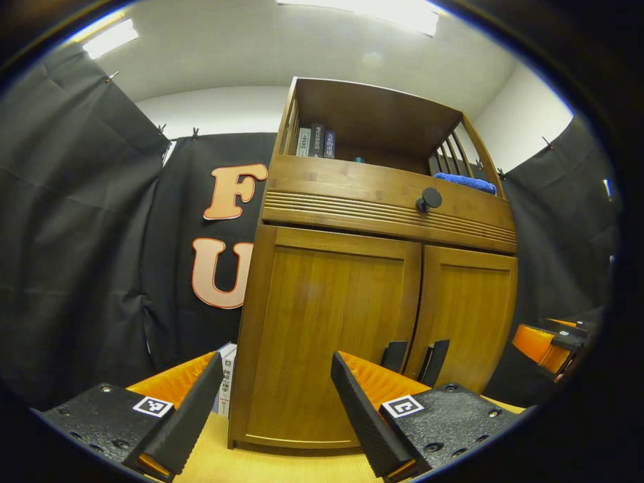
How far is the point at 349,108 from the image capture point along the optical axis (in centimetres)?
64.3

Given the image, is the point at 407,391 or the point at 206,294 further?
the point at 206,294

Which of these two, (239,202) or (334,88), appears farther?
(239,202)

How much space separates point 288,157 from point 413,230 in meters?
0.28

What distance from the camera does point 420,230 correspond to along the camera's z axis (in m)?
0.37

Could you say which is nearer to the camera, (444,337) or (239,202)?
(444,337)

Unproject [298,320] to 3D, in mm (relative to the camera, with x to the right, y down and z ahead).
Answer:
(-33, 138, 322)

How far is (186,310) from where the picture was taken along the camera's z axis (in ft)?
2.71

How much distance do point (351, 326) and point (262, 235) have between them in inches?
8.60

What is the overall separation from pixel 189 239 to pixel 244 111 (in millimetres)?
1230

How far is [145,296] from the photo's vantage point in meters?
0.74

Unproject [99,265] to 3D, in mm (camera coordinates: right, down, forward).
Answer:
(-818, 101, 513)

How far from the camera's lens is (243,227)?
0.87 meters

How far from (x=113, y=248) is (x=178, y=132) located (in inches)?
35.78

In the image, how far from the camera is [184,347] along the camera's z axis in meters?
0.79

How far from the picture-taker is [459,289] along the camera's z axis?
1.166 feet

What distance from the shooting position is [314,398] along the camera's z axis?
0.952 ft

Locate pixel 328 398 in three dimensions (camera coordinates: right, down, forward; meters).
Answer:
(0.027, 0.300, 0.291)

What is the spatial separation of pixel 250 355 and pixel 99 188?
2.828 feet

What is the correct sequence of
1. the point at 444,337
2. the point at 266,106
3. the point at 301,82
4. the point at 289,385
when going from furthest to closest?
1. the point at 266,106
2. the point at 301,82
3. the point at 444,337
4. the point at 289,385

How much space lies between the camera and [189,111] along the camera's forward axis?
4.499 ft

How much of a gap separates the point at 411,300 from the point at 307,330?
179mm

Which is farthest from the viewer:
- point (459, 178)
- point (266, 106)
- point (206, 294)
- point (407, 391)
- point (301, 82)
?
point (266, 106)
